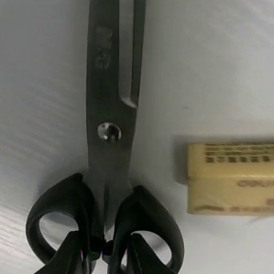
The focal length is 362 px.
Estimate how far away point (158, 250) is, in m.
0.151
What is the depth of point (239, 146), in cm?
10.4
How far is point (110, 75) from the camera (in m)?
0.089
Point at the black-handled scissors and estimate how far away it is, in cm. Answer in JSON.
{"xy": [107, 135], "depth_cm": 10.3}
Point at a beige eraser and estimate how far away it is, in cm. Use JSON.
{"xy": [248, 178], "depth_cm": 10.1}
